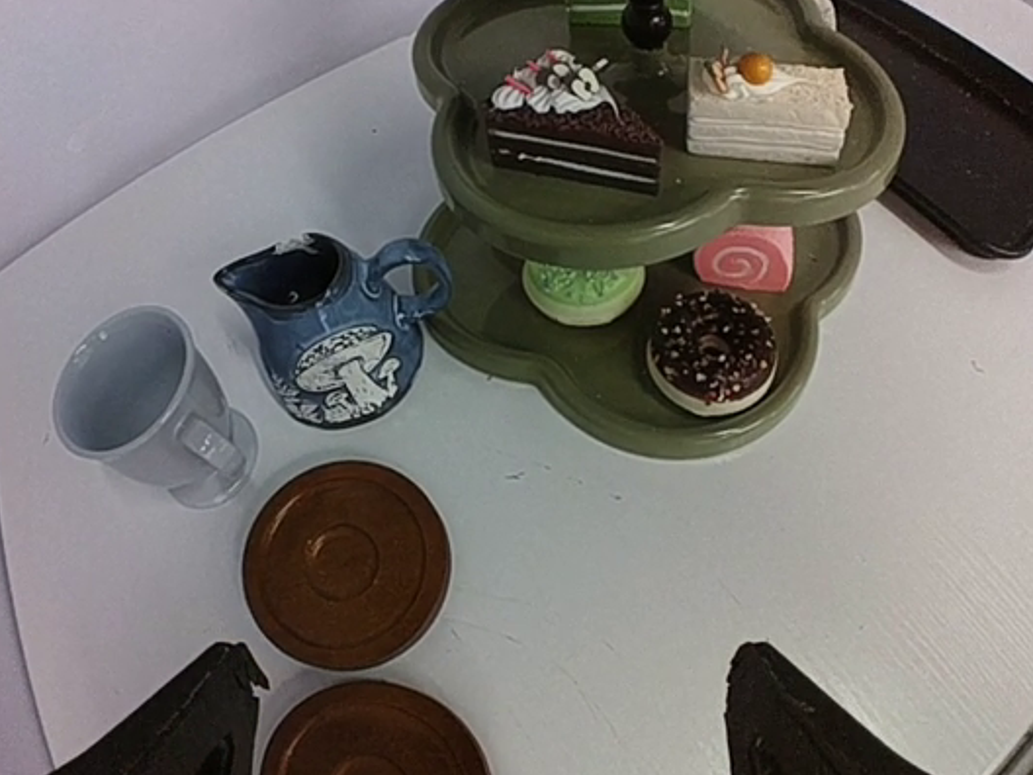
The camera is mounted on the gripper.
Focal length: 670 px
check: width of the doughnut at [713, 343] < 3 cm? Write 1 for yes and 0 for no. 0
i need the depth for the doughnut at [713, 343]
In centimeters, please. No need to be exact. 33 cm
What's the range from the camera to the white cake at [791, 118] in centimeters? No need to be exact. 23 cm
